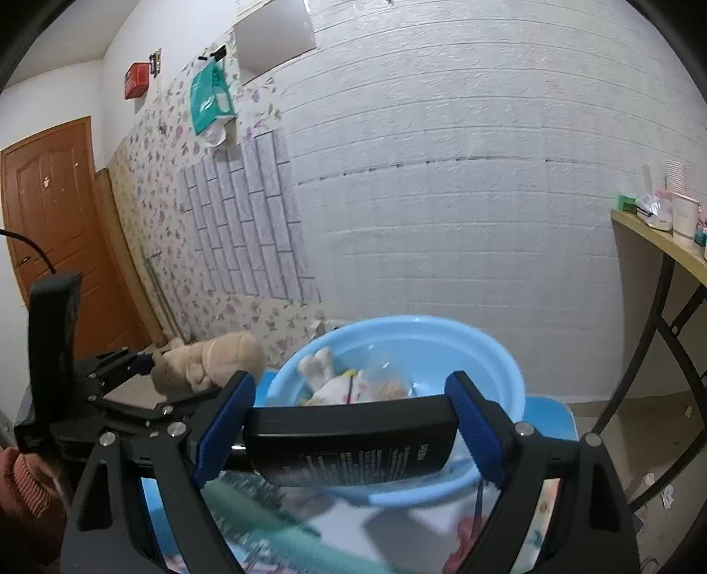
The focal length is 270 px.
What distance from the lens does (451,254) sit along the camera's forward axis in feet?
2.177

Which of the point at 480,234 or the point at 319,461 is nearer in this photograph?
the point at 319,461

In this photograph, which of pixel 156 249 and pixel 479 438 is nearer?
pixel 479 438

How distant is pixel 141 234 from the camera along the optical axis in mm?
1308

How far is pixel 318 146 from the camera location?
666mm

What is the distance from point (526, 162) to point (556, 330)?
0.469 meters

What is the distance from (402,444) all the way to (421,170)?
0.641m

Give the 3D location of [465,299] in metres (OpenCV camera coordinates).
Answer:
(0.315, 0.004, 0.702)

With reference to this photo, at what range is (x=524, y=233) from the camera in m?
0.552

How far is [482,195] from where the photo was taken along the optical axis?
0.560 metres

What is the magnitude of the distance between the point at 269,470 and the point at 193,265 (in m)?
1.328

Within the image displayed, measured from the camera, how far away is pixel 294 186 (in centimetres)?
75.6

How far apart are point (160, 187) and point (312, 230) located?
93.1 centimetres

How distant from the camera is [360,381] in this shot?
30.6 centimetres

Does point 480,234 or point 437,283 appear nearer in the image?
point 480,234

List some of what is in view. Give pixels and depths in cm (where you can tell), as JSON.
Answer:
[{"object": "green bag", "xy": [210, 95], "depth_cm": 60.6}, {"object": "brown door", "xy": [48, 207]}]

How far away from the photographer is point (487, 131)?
0.480 metres

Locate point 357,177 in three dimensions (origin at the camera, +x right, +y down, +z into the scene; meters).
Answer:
(0.019, -0.319, 0.668)
